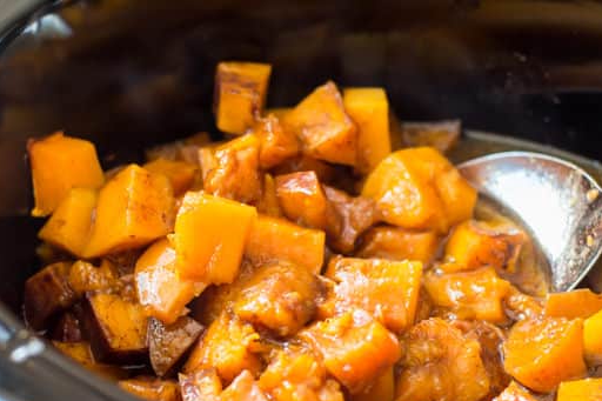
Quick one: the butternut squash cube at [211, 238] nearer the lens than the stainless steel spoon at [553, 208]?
yes
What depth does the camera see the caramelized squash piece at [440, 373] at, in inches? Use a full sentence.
Looking through the camera, the caramelized squash piece at [440, 373] is about 17.9 inches away.
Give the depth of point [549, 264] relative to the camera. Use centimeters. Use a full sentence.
The camera sees point [549, 264] at a depth of 51.7 centimeters.
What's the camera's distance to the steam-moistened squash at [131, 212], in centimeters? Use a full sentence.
The range from the camera to the steam-moistened squash at [131, 212] is 47.1 centimeters.
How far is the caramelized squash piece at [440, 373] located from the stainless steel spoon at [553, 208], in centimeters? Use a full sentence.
The caramelized squash piece at [440, 373] and the stainless steel spoon at [553, 208] sit about 10.2 centimeters from each other.
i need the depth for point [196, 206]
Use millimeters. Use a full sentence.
The depth of point [196, 206] is 451 millimeters.
